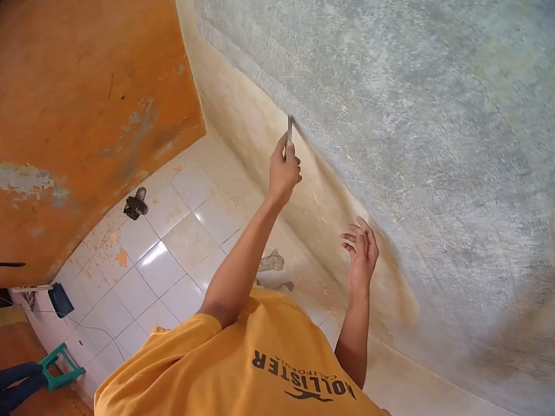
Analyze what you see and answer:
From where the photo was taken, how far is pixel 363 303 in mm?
433

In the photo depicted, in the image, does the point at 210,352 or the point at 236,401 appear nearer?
the point at 236,401

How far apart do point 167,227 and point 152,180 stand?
367 mm

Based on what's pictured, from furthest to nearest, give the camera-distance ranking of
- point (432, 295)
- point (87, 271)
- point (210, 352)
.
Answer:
point (87, 271) → point (432, 295) → point (210, 352)

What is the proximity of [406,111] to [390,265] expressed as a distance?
1.568 feet

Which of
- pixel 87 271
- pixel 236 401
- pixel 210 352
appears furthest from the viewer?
pixel 87 271

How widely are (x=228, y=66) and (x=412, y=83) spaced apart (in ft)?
1.96

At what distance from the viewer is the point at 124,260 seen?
1.43 m

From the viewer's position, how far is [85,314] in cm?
129.3

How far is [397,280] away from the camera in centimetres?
60.5

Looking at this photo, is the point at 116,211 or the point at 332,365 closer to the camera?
the point at 332,365

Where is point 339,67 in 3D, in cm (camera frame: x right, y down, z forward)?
(9.7, -22.1, 30.1)

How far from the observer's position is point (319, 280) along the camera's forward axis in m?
1.55

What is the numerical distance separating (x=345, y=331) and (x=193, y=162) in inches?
58.63

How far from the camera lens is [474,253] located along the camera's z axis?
27.0cm

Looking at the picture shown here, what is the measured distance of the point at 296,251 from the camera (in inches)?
61.28

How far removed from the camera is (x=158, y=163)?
1.45 meters

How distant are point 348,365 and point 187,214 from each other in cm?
141.7

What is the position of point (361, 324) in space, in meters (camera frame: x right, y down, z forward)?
(0.179, 0.251, 0.421)

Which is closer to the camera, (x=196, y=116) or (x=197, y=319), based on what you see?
(x=197, y=319)

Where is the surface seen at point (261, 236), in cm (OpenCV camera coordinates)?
(-3.0, 5.4, 43.6)

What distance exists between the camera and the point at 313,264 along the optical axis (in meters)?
1.54

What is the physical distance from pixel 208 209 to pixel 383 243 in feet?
4.18
